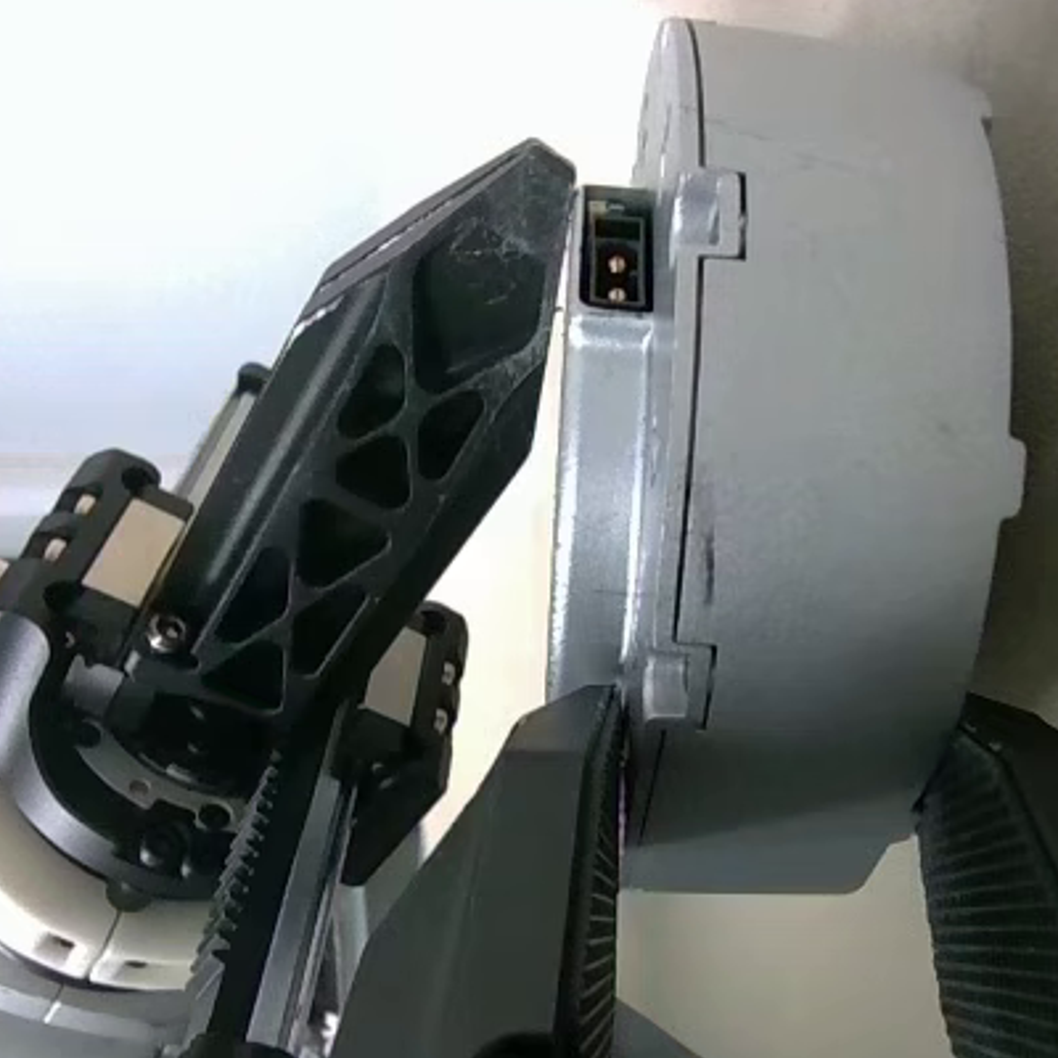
Operator: length the motor housing please
[centimetres] Tell me briefly.
Robot: Physically, the motor housing is about 7.8 cm in length.
Operator: Would a 2.7 cm slot accommodate the motor housing widthwise? Return a boolean.
Robot: False
